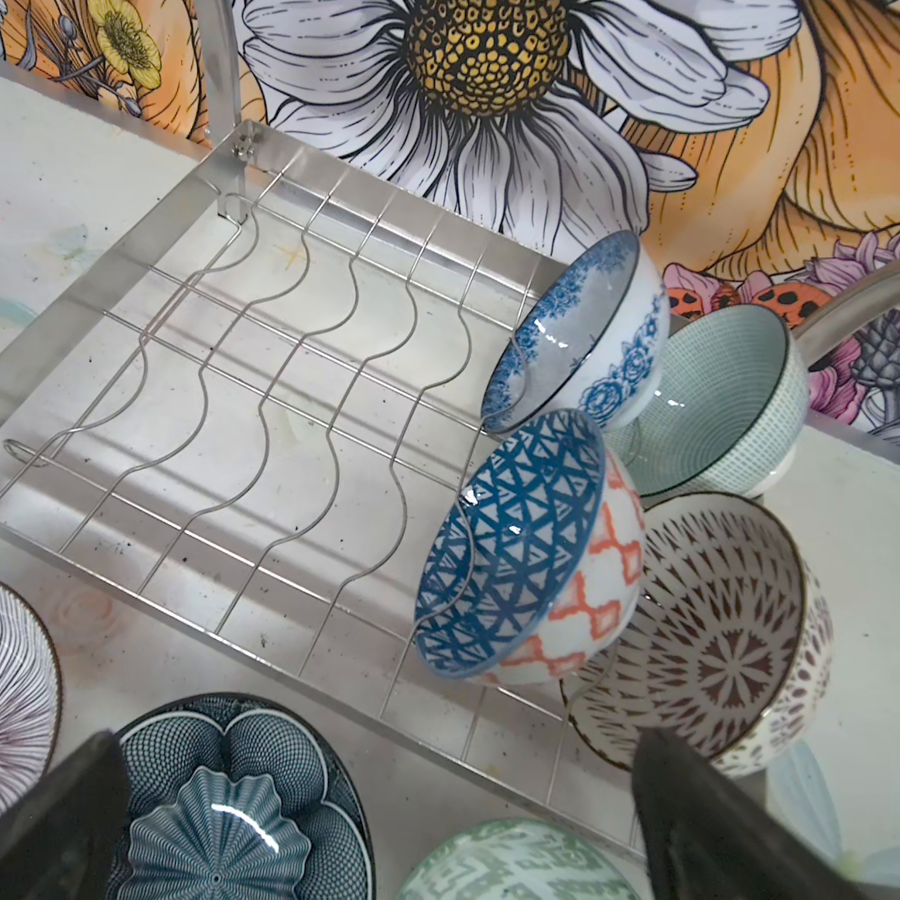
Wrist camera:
(1) How far is the white lattice bowl at 713,669 from the end effector fingertips?
Solution: 20.6 cm
(2) In the tool frame, what's the up-or-down component of the offset to the blue floral bowl at 578,324 from the tool axis?
Solution: up by 1.4 cm
(3) how far sideways is the blue floral bowl at 578,324 from the tool tip
Solution: right by 12.7 cm
(4) Determine the axial distance between the fingertips and the blue floral bowl at 578,324.
Solution: 26.2 cm
